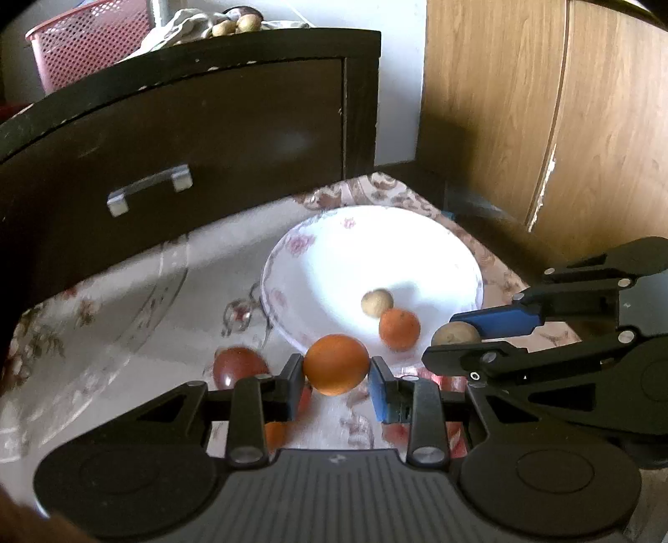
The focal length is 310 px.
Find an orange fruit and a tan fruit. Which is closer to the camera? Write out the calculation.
Orange fruit: pixel (336, 364), depth: about 13.5 cm
Tan fruit: pixel (377, 302), depth: about 22.1 cm
Compare the depths: 13.5 < 22.1
Closer to the camera: orange fruit
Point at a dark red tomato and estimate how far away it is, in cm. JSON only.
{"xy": [239, 366], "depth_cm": 18.1}
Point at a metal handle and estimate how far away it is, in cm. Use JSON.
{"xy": [182, 179], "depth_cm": 25.2}
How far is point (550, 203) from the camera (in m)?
0.527
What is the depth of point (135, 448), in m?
0.051
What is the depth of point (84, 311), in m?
0.243
